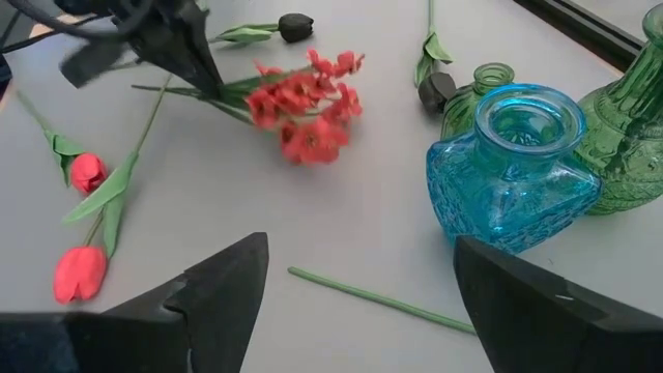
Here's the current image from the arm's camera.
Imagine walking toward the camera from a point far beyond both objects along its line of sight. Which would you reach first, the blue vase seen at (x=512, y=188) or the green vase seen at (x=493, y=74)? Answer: the green vase
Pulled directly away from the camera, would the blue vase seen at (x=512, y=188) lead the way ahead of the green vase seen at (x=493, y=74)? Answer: no
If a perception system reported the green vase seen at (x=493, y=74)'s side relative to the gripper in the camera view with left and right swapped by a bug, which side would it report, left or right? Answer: left
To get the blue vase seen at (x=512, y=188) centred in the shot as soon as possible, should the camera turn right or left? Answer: right
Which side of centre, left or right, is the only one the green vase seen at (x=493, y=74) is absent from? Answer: left
